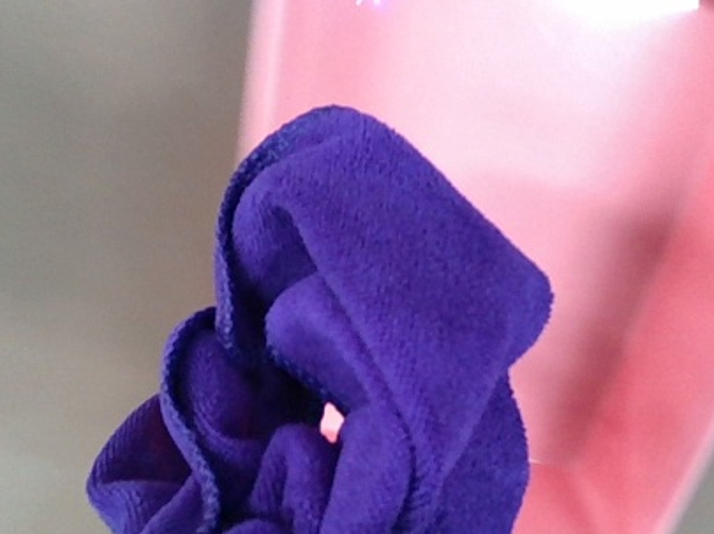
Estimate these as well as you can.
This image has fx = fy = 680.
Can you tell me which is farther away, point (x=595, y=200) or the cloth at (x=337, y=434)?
point (x=595, y=200)
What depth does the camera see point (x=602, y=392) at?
~424 millimetres
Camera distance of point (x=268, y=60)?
~270 millimetres
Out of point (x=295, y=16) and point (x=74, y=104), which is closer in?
point (x=295, y=16)
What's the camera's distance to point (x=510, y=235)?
~386 millimetres
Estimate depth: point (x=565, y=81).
~354 millimetres
